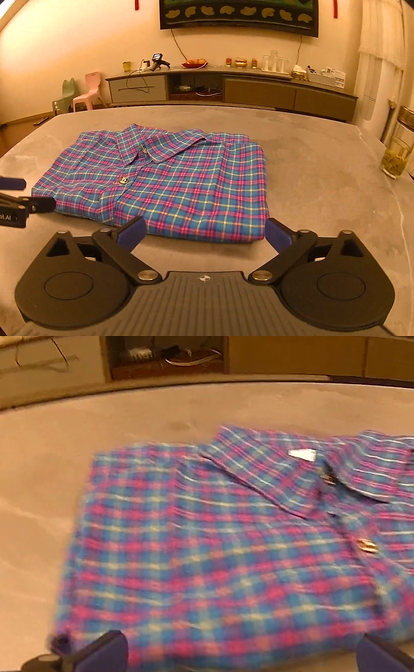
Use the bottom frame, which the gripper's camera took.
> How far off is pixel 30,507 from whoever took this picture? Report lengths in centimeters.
~35.8 cm.
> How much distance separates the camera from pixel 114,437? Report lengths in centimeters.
~46.0 cm.
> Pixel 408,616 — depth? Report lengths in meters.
~0.202 m.
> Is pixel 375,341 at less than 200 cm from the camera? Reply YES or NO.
YES.
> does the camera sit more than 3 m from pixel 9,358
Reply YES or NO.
NO.
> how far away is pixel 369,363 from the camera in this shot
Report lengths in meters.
~1.482 m.
